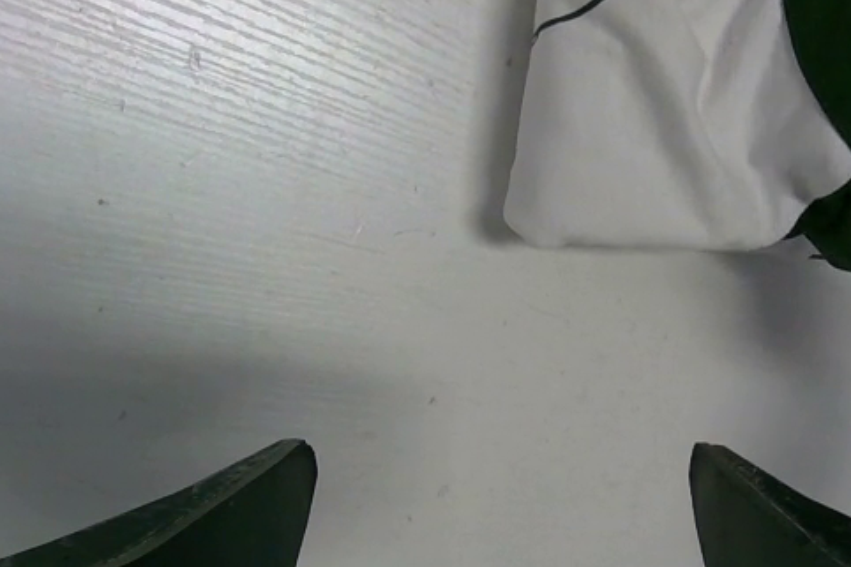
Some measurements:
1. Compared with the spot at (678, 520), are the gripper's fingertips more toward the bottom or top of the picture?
Top
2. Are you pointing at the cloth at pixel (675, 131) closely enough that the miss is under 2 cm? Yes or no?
No
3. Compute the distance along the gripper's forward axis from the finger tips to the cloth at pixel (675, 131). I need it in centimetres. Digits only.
14.7
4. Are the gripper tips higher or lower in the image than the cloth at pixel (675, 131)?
Lower
